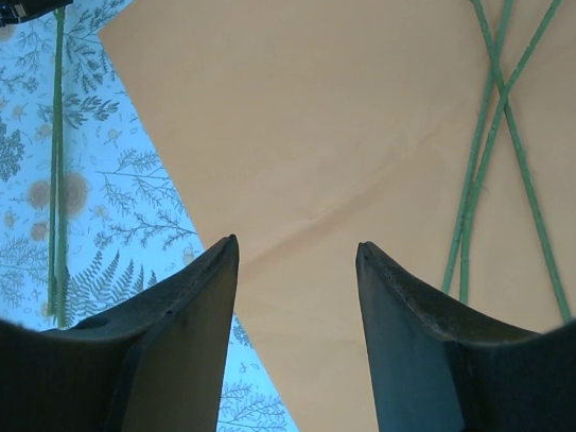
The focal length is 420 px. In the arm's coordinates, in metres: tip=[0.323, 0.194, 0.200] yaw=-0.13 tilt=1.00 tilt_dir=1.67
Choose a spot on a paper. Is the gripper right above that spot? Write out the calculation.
Paper: pixel (331, 102)
Going straight down, the gripper lands at: (378, 241)
Offset right in the picture: about -0.037 m
Offset up in the picture: about 0.112 m
Picture right, in the arm's axes = (cos(yaw), sin(yaw)) = (cos(-0.13), sin(-0.13)) = (0.992, -0.130)
Picture up, in the arm's axes = (-sin(yaw), cos(yaw)) = (0.130, 0.992)
Move = offset right * picture right + offset up * picture up = -0.037 * (0.992, -0.130) + 0.112 * (0.130, 0.992) = (-0.022, 0.116) m
New position = tip + move = (0.323, 0.194) + (-0.022, 0.116) = (0.301, 0.310) m
Distance to move = sqrt((-0.022)^2 + 0.116^2) = 0.118 m
Lined up (within 0.02 m)? 0.118 >= 0.02, so no
